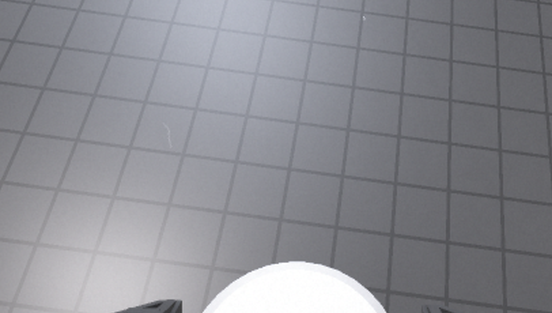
**Question:** depth from camera for pixel <551, 183>
(in centimeters) Just the number.
**Answer:** 34.2

**Question:** How far are pixel <511, 226> and pixel <551, 183> from each other (centimeters)? Just the number.
**Answer:** 4.0

**Question:** How far away from the viewer does pixel <170, 117> sit (centimeters)? Just the number.
**Answer:** 36.7

**Question:** What is the distance between pixel <341, 45> and pixel <430, 76>, measured point to point (centimeters)? Just the number.
**Answer:** 6.2

**Question:** How far is pixel <407, 165> from me, looking through this camera (centimeters)? Just the number.
**Answer:** 34.9

**Question:** From where this photo was taken, how far away is pixel <341, 45> (centimeters)? Just the number.
**Answer:** 38.8

**Question:** How far does pixel <518, 104> lie from the point of view of this shot (centimeters)? Just the number.
**Answer:** 36.6

